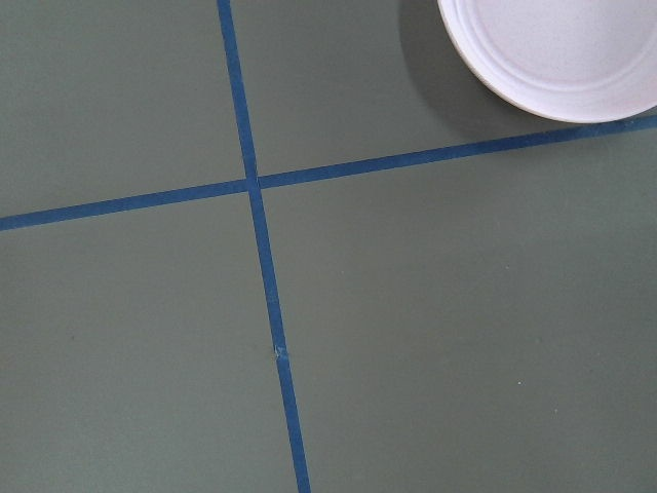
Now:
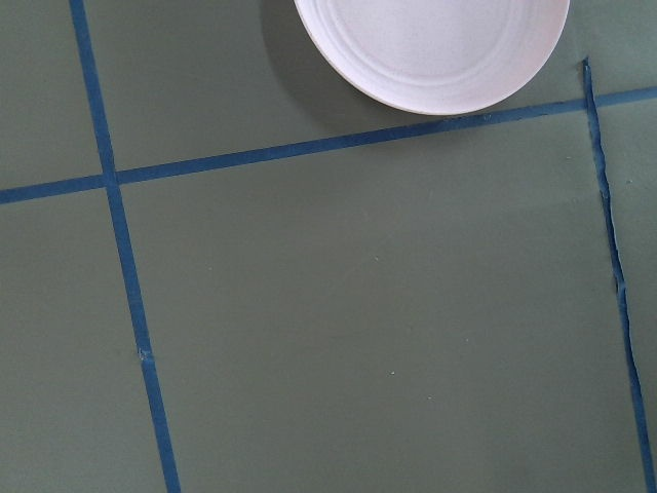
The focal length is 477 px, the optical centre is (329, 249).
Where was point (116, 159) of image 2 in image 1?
[258, 165]
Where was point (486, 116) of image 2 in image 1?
[627, 123]
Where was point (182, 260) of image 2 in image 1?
[316, 262]
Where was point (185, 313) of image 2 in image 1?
[317, 314]
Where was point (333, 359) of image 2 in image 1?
[458, 366]
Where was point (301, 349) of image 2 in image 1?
[427, 354]
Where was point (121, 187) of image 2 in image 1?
[263, 191]
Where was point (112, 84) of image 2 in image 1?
[256, 93]
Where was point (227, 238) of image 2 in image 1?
[359, 243]
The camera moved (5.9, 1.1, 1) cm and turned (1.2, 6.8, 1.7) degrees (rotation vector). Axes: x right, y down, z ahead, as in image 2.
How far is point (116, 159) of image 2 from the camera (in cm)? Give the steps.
Match in image 1: (258, 165)
Lens distortion: small
Corrected for the turn = (258, 165) rotated by (-1.2, -6.8, -1.7) degrees = (197, 176)
Disparity in x = 197 - 116 = 81 px
Pixels from centre = 197 - 329 = -132 px
Depth = (focal length * move right - pixels from centre * move ahead) / disparity = (477 * 5.9 - (-132) * 1) / 81 = (2814.3 - (-132)) / 81 = 2946.3 / 81 = 36.4 cm
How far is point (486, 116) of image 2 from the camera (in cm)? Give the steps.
Match in image 1: (627, 123)
Lens distortion: small
Corrected for the turn = (627, 123) rotated by (-1.2, -6.8, -1.7) degrees = (549, 134)
Disparity in x = 549 - 486 = 63 px
Pixels from centre = 549 - 329 = 220 px
Depth = (focal length * move right - pixels from centre * move ahead) / disparity = (477 * 5.9 - 220 * 1) / 63 = (2814.3 - 220) / 63 = 2594.3 / 63 = 41.2 cm
